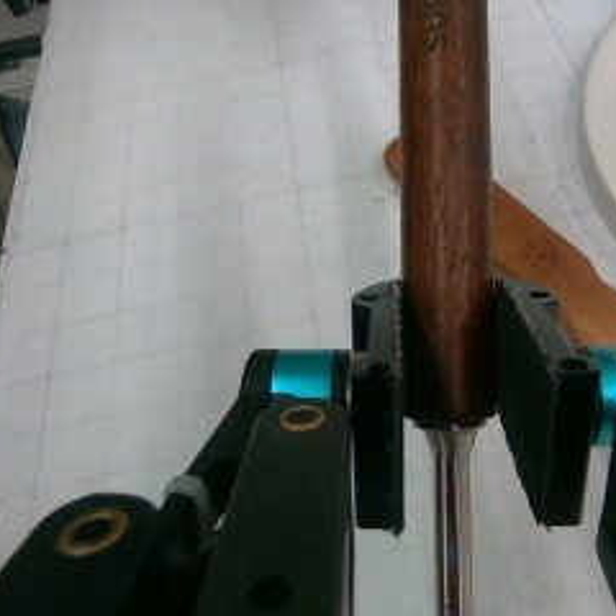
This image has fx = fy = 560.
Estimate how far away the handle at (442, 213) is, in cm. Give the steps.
Real size: about 1.6 cm
Edge pixels: (400, 214), (488, 213)
Apparent size = sqrt((488 - 400)^2 + (214 - 213)^2) = 88 px
Distance from the camera = focal length * real size / apparent size = 560 * 1.6 / 88 = 10.2 cm
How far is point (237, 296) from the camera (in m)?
0.201
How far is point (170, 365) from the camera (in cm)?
19.0
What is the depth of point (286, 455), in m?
0.061
